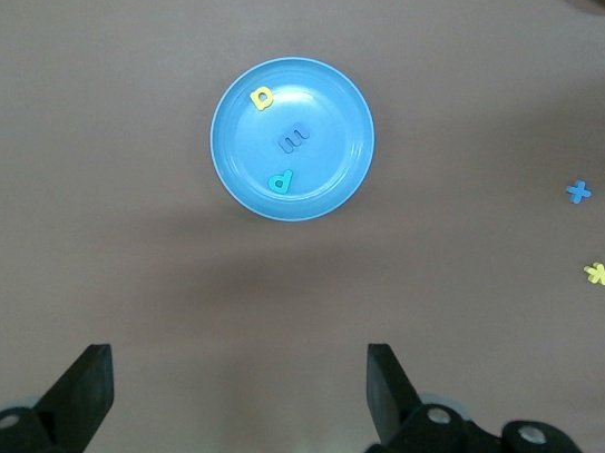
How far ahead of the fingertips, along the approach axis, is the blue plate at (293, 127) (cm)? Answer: 37.9 cm
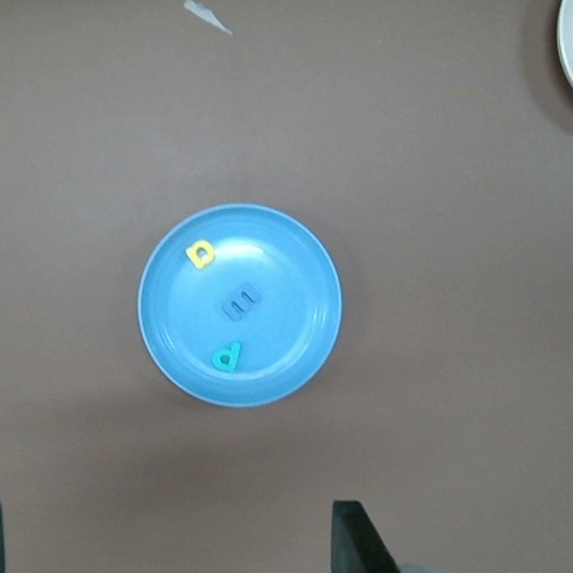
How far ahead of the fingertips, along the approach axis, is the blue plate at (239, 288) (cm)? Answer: 39.8 cm
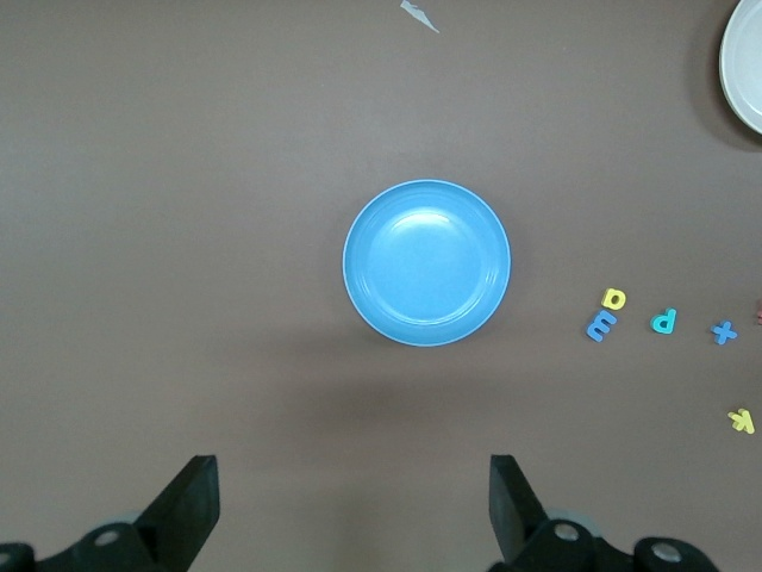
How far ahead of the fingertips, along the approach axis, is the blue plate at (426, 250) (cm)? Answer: 40.4 cm
